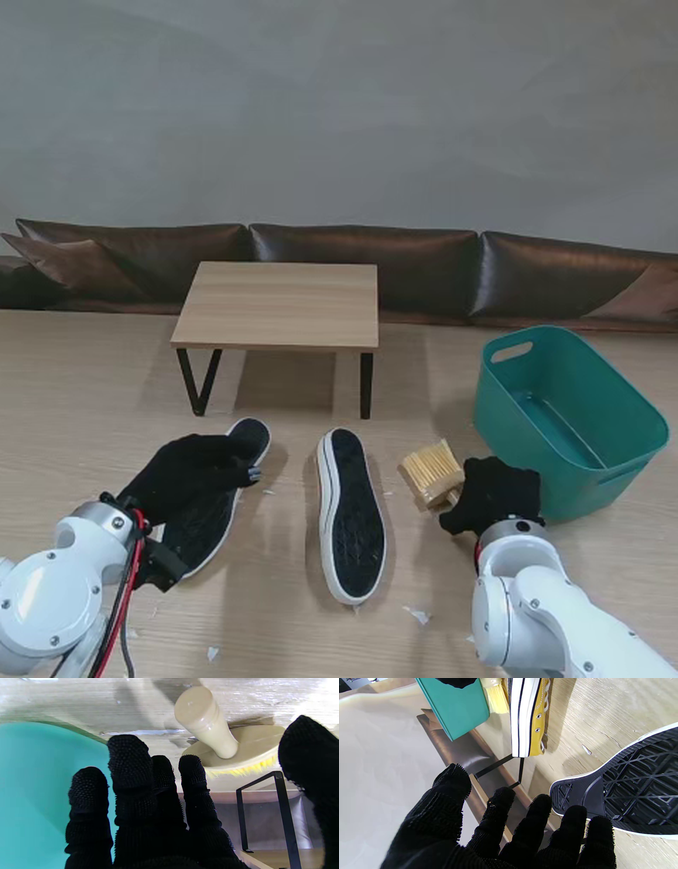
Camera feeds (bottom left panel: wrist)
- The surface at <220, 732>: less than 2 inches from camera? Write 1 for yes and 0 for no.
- 0
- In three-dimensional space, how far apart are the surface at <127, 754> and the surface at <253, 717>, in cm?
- 10.3 centimetres
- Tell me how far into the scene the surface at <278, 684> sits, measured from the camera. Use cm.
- The depth is 9.2 centimetres.
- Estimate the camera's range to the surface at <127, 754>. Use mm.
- 66 millimetres from the camera.
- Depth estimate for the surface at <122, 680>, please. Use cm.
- 8.7 centimetres, roughly.
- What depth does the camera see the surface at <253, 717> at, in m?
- It's roughly 0.124 metres from the lens.
